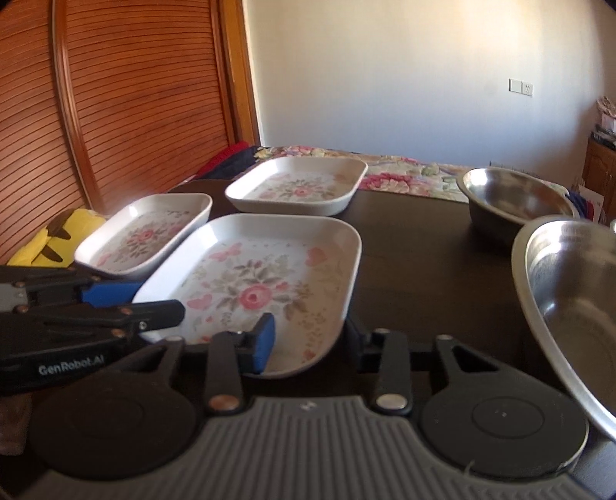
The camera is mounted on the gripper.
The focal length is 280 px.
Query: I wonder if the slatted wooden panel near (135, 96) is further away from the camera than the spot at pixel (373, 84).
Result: Nope
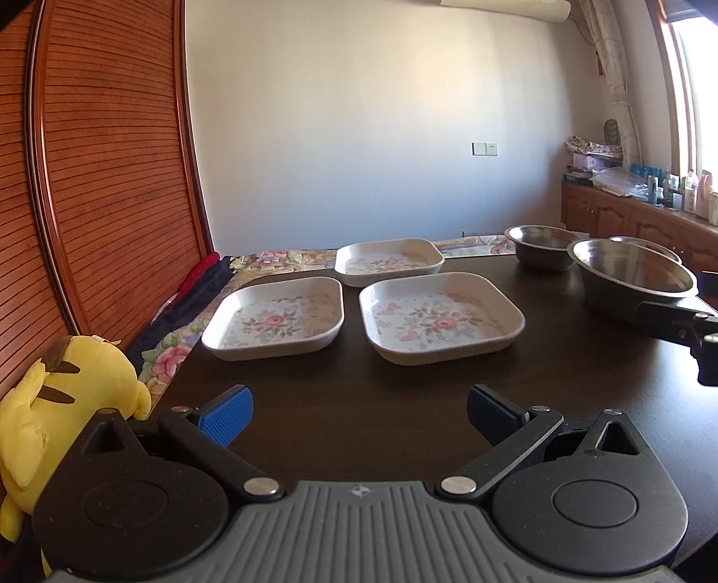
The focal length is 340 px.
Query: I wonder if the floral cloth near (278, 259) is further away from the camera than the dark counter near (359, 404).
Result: Yep
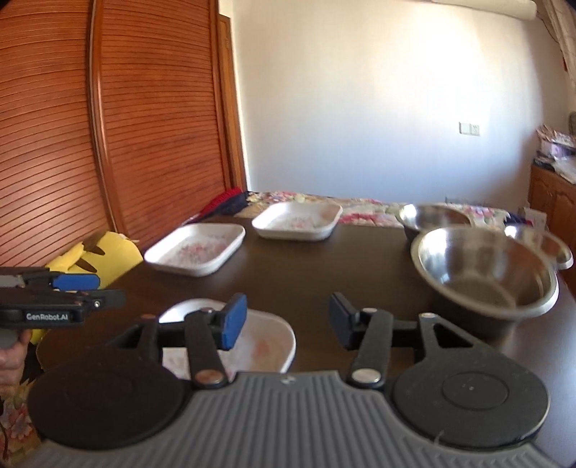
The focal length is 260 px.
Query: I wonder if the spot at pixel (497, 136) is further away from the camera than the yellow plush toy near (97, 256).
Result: Yep
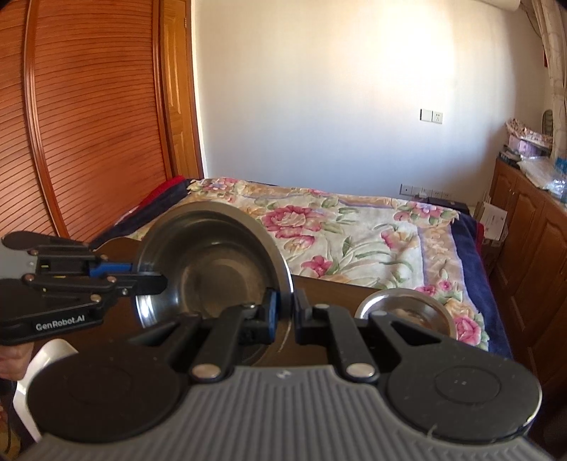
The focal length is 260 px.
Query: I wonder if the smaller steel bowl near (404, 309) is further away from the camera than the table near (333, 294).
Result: Nope
